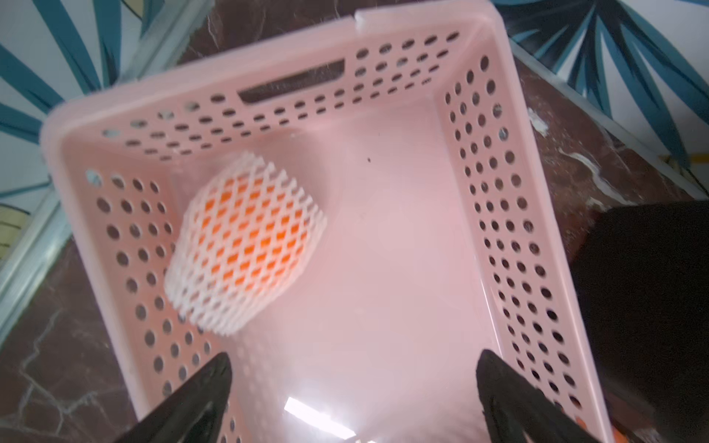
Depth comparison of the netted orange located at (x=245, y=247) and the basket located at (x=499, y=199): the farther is the basket.
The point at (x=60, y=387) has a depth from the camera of 0.198 metres.
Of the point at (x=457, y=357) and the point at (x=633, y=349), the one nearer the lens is the point at (x=633, y=349).
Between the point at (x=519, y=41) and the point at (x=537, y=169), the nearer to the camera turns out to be the point at (x=537, y=169).
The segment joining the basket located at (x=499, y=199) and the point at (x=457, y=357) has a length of 0.142 metres.
